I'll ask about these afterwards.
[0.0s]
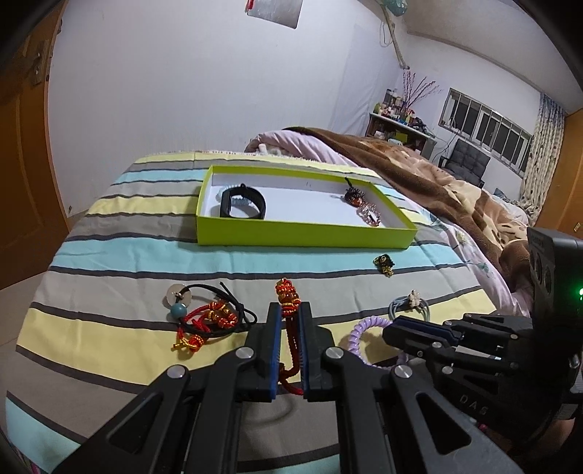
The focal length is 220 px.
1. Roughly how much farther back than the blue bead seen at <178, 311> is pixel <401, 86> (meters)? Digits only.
1.740
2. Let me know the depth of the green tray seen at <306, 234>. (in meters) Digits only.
0.233
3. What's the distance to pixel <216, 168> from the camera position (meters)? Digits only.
0.310
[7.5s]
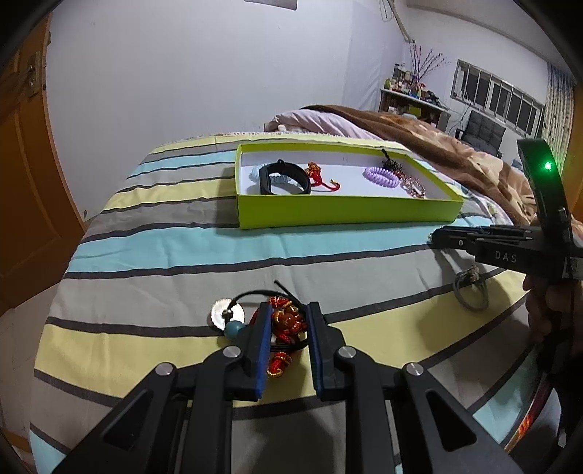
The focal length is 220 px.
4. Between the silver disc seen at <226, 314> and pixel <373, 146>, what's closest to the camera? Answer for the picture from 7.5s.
silver disc seen at <226, 314>
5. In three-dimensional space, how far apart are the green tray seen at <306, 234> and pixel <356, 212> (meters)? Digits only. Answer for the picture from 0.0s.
0.140
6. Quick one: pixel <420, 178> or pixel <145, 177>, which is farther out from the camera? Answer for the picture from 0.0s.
pixel <420, 178>
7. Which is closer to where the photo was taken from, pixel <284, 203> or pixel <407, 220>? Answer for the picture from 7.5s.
pixel <284, 203>
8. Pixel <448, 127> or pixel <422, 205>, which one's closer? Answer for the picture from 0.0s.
pixel <422, 205>
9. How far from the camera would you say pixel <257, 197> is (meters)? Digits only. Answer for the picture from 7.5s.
0.175
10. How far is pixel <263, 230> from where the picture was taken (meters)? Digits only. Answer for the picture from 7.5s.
0.195
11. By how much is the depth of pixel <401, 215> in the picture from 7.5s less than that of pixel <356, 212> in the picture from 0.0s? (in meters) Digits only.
0.120
